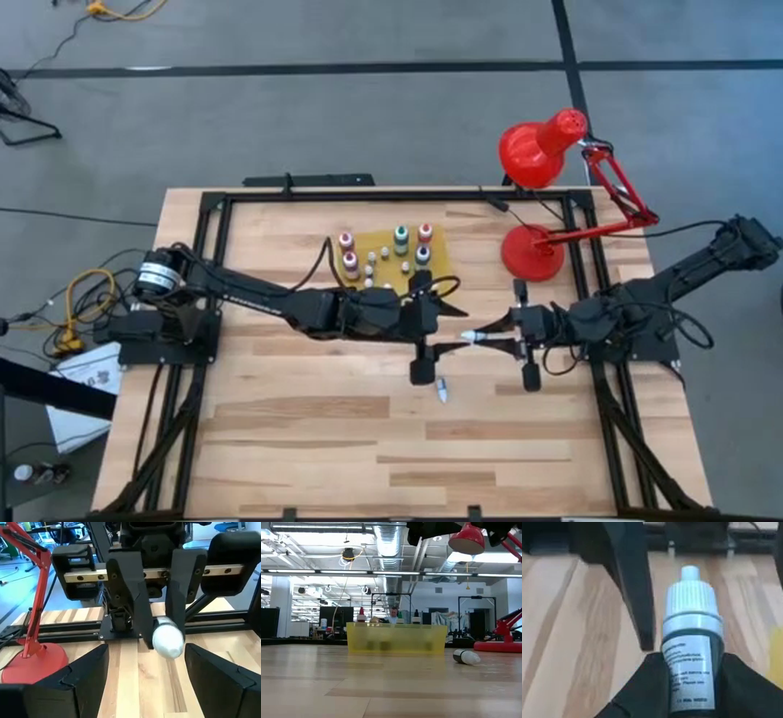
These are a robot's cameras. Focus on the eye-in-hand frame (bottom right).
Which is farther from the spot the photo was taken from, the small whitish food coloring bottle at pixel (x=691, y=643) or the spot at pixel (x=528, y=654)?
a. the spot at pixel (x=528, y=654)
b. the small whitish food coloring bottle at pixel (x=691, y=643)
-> a
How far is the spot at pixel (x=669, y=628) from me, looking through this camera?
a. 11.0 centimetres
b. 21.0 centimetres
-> a
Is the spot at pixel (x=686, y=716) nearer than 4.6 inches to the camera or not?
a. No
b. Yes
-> b
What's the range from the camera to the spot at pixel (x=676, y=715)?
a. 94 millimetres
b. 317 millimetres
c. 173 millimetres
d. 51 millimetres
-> a
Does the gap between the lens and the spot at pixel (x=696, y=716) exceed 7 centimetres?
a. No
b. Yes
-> b
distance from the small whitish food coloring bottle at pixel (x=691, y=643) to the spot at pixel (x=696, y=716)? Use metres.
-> 0.020 metres
